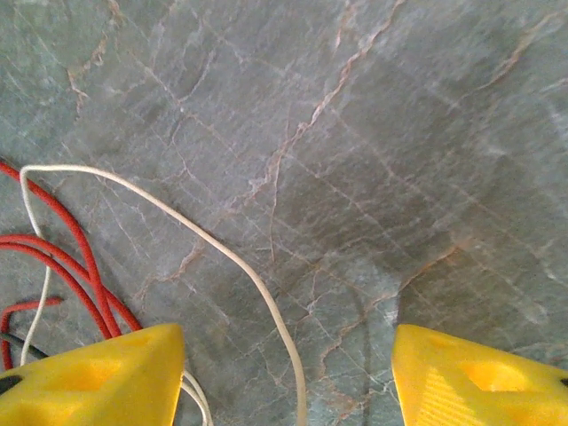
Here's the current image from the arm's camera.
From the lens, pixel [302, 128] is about 9.0 centimetres away.
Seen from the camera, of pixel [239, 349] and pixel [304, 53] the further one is pixel [239, 349].
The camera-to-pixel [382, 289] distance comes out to 9.6 centimetres.
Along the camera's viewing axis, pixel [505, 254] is 8.1 centimetres out.
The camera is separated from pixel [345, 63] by 8.1 centimetres.
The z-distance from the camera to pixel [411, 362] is 8.0 centimetres.
